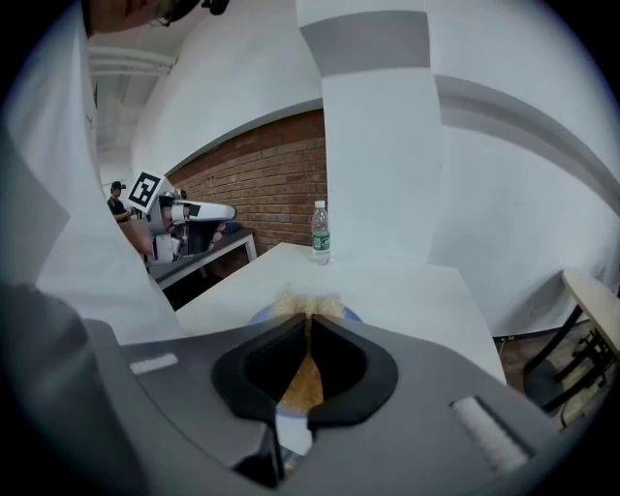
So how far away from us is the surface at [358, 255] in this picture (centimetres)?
approximately 58.3 cm
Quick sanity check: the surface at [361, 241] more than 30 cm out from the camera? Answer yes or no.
yes
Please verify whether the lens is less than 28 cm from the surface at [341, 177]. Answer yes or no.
no
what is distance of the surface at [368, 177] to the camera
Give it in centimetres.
approximately 46.9 cm
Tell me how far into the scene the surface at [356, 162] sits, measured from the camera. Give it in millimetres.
approximately 464 mm
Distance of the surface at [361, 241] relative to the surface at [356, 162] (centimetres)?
approximately 29.8 cm
